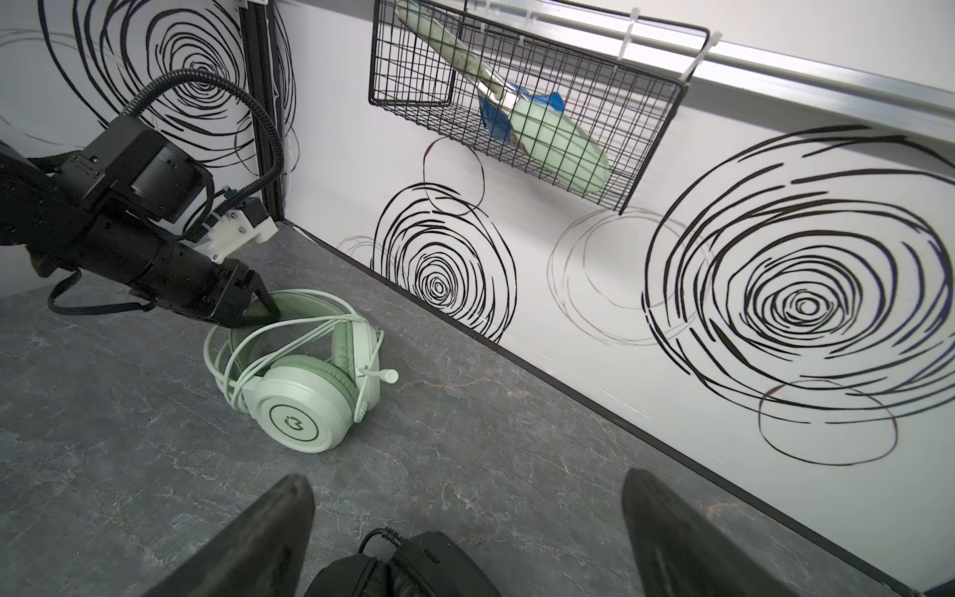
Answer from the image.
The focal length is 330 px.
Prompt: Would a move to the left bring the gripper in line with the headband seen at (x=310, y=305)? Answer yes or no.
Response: Yes

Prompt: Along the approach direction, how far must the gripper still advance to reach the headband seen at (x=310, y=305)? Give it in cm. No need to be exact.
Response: About 30 centimeters

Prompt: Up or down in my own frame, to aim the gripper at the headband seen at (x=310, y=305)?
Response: Down

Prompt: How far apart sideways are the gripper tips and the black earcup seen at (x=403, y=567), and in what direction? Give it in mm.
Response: Left by 43 millimeters

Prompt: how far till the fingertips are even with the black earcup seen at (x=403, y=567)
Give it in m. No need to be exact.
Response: About 0.07 meters

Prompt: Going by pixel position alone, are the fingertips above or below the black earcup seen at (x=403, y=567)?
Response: Above

